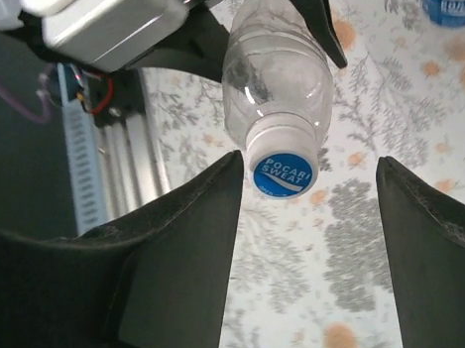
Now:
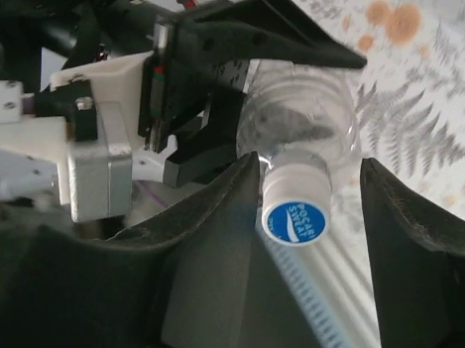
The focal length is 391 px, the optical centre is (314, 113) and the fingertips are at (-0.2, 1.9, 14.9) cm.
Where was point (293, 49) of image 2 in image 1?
[320, 16]
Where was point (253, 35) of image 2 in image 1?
out of view
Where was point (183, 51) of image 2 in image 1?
out of view
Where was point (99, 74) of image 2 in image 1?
out of view
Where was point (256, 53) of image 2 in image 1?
out of view
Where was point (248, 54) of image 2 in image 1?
out of view
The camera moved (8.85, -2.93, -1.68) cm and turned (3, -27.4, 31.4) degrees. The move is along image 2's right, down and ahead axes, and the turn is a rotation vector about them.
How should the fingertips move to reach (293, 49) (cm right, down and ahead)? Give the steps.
In image 1: (320, 16)
Lens distortion: small
Corrected for the turn = (320, 16) rotated by (-3, 27.4, -31.4) degrees = (458, -13)
Disparity in x = 458 − 293 = 165 px
Pixels from centre = 458 − 314 = 144 px
Depth = (focal length × move right − pixels from centre × move ahead) ÷ disparity = (391 × 8.85 − 144 × (-1.68)) ÷ 165 = (3460.35 − (-241.92)) ÷ 165 = 3702.27 ÷ 165 = 22.4 cm
Right of the camera = (x − centre x) × depth ÷ focal length = (293 − 314) × 22.4 ÷ 391 = -1.2 cm
Down from the camera = (y − centre y) × depth ÷ focal length = (49 − 113) × 22.4 ÷ 391 = -3.7 cm
Offset = (right, down, depth) − fingertips = (-1.2, -3.7, 22.4) − (-0.2, 1.9, 14.9) = (-1.0, -5.6, 7.5) cm
Would the fingertips close on that exact spot? no
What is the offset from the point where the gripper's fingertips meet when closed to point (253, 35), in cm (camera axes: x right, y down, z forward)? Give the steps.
In image 1: out of view, so can't triangulate
Estimated depth ≈ 20.6 cm
Right of the camera = (x − centre x) × depth ÷ focal length = (253 − 314) × 20.6 ÷ 391 = -3.2 cm
Down from the camera = (y − centre y) × depth ÷ focal length = (35 − 113) × 20.6 ÷ 391 = -4.1 cm
Offset = (right, down, depth) − fingertips = (-3.2, -4.1, 20.6) − (-0.2, 1.9, 14.9) = (-3.0, -6.0, 5.7) cm
Would the fingertips close on that exact spot? no
